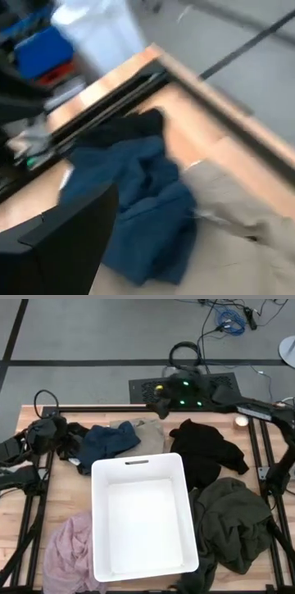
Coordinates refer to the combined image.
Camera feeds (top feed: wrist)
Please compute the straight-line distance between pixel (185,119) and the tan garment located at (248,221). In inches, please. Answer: 9.6 inches.
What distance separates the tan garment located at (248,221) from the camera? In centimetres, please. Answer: 30.1 centimetres.
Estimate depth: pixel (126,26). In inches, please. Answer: 66.3 inches.
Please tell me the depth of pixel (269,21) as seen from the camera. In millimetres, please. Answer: 1770 millimetres.
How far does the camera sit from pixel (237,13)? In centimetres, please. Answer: 200.3 centimetres.
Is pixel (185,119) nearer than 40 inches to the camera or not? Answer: Yes.
